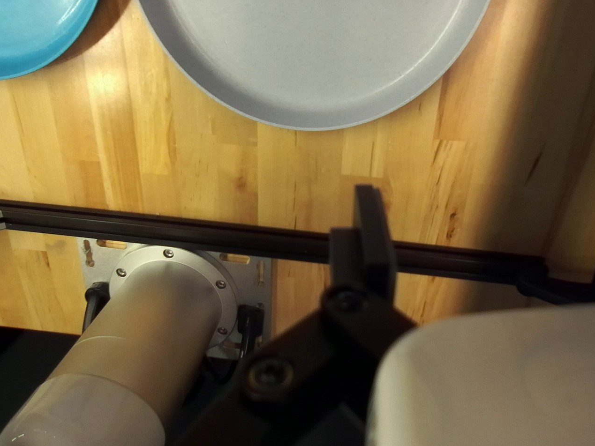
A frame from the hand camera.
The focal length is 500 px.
camera-to-grey plate at 307,40 distance: 36 cm
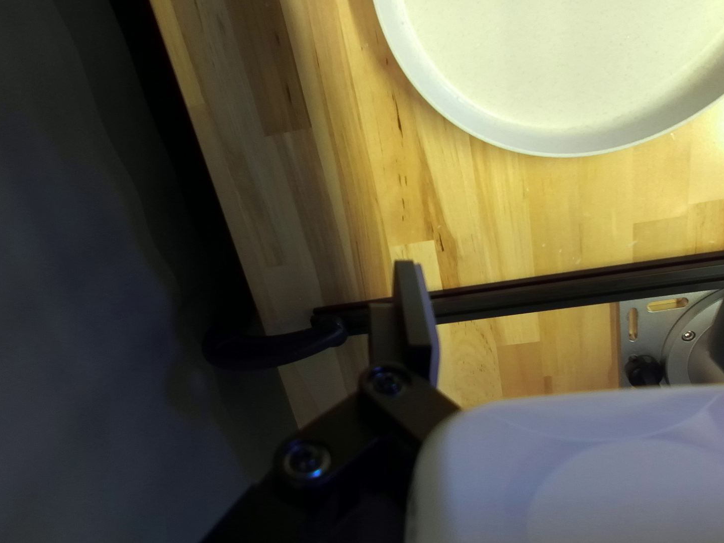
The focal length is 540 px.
camera-to-point at 222,444 distance: 53 cm
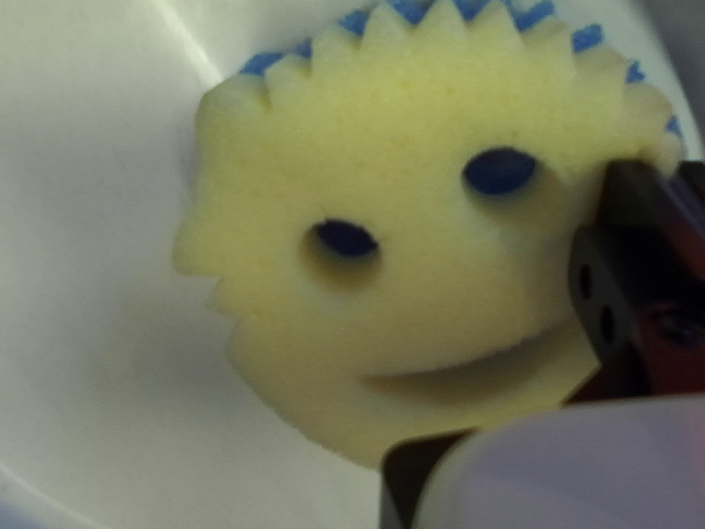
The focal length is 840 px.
camera-to-yellow smiley-face sponge at 390,223 distance: 16 cm
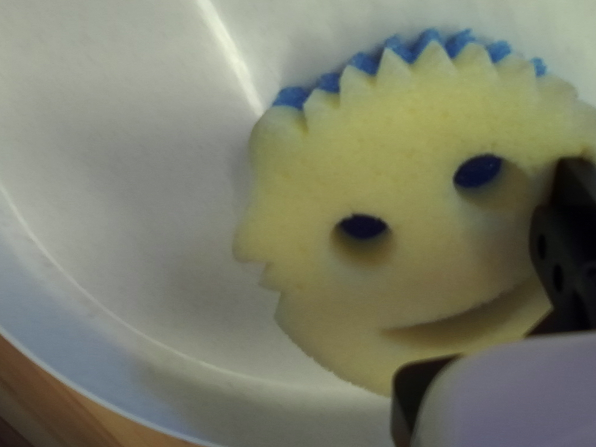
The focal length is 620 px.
camera-to-point at 484,414 distance: 7 cm
